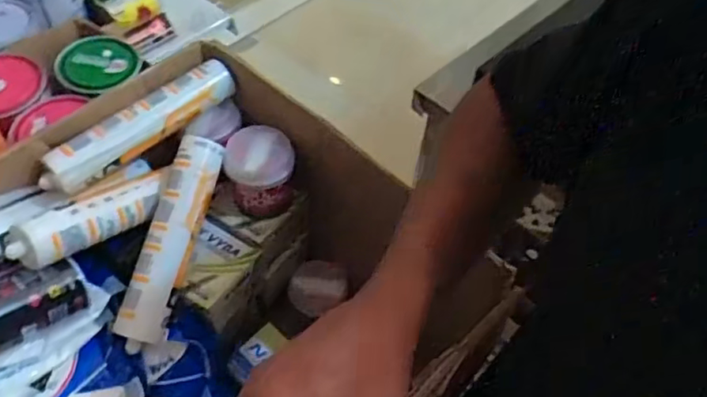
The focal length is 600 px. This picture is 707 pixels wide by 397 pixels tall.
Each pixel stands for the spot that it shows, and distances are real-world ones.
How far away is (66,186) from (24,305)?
0.383 feet

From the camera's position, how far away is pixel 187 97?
636mm

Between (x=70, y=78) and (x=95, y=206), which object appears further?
(x=70, y=78)

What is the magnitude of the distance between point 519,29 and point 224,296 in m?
0.796

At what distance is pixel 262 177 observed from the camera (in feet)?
2.026

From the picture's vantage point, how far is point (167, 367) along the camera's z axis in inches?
23.44

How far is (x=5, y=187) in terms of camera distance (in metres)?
0.579

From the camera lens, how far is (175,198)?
60.3 cm

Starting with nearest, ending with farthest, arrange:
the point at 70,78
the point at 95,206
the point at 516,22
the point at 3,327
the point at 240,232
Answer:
the point at 3,327 → the point at 95,206 → the point at 240,232 → the point at 70,78 → the point at 516,22

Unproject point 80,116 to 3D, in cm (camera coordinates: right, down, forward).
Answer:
(-27.8, -8.3, 60.6)

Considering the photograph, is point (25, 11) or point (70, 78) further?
point (25, 11)

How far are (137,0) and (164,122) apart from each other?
97.7 centimetres

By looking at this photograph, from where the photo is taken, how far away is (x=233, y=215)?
2.240ft

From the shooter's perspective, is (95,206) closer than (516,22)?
Yes

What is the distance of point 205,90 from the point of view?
0.644 metres

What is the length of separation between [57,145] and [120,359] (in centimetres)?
22.3

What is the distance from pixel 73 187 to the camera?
58.0 cm

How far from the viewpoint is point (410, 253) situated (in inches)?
14.66

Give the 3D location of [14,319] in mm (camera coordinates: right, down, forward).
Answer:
(-299, 107, 527)

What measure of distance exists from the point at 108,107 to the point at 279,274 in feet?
0.902

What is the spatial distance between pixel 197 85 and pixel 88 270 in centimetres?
22.6

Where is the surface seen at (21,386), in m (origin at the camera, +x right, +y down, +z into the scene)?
(-0.311, 0.176, 0.558)

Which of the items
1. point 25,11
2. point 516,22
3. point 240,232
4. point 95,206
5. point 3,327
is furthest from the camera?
point 516,22
